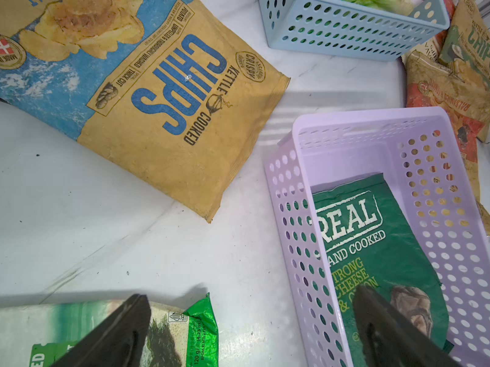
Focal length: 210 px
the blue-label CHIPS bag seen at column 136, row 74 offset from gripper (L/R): left: 3.9 inches
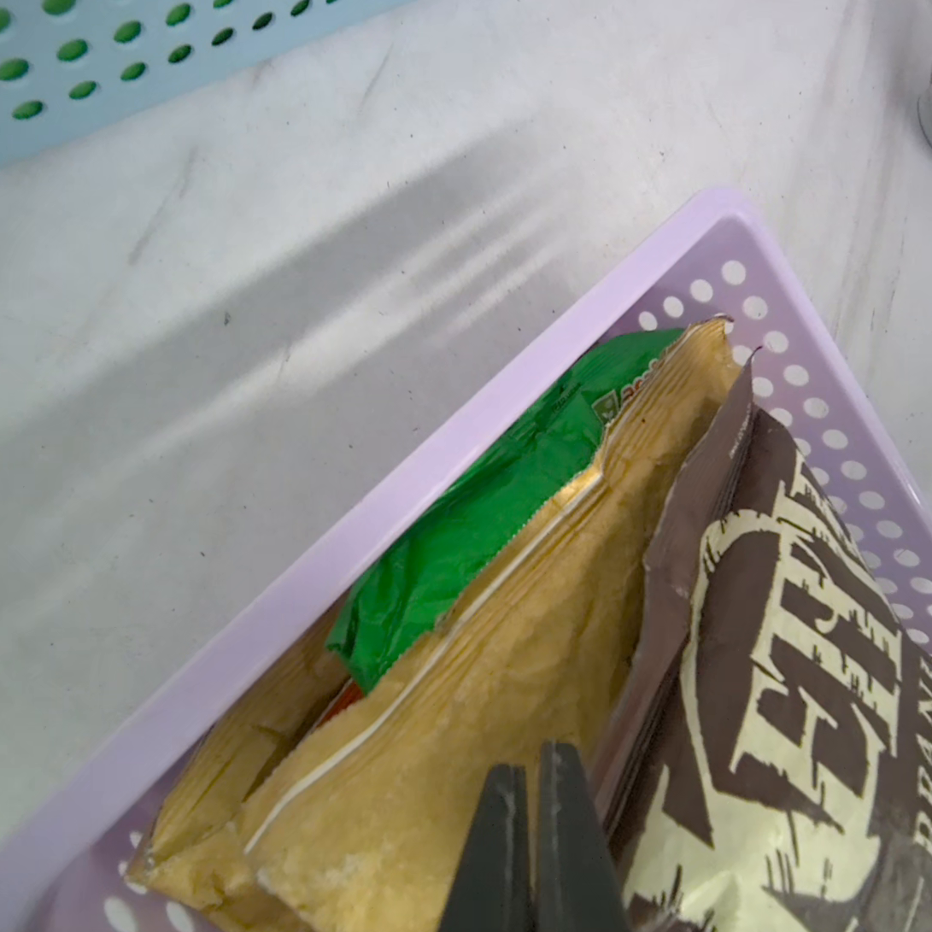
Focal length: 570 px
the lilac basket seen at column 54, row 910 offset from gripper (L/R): left: 3.0 inches
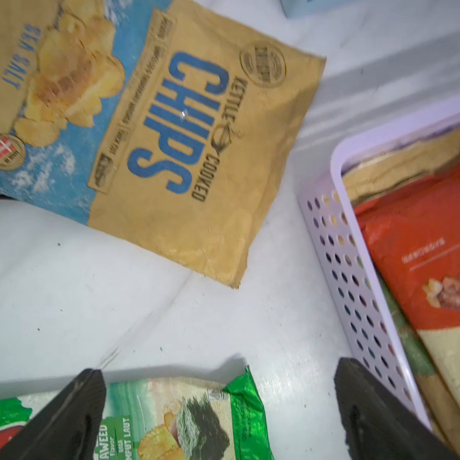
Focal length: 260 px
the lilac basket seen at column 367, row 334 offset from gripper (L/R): right: 4.8 inches
